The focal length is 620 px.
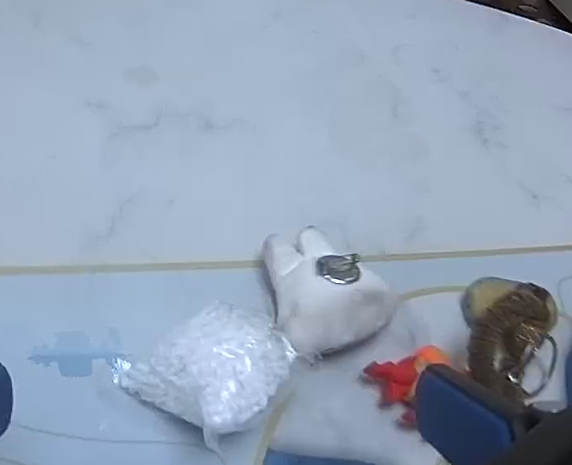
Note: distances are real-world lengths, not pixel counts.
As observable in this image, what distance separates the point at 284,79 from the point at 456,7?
25.9cm

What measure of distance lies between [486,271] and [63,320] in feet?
0.691

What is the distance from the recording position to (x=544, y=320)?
265 millimetres

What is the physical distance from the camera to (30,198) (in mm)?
258

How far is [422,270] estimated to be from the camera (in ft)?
0.990

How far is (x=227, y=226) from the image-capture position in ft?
0.924

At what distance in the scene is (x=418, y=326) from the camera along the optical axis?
27.6 cm

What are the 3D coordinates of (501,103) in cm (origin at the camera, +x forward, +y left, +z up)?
(44.2, -16.3, 9.6)

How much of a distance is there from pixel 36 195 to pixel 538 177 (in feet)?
1.013

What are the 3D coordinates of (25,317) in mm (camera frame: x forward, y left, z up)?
(220, 98, -33)

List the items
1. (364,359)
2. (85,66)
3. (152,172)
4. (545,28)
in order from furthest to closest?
(545,28) > (85,66) > (152,172) > (364,359)

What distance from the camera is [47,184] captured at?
0.265 meters

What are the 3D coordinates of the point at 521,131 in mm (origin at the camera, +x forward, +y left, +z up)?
(423, -171, 71)

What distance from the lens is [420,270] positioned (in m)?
0.301

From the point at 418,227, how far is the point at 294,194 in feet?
0.223

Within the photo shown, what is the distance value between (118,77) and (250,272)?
5.60 inches

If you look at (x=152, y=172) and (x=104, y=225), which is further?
(x=152, y=172)

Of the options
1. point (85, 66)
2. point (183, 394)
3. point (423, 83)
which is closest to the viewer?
point (183, 394)

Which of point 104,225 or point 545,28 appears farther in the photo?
point 545,28

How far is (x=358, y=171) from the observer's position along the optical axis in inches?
13.20

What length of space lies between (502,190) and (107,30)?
260 mm

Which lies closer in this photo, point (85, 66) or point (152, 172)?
point (152, 172)

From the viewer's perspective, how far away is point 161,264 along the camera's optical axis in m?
0.257
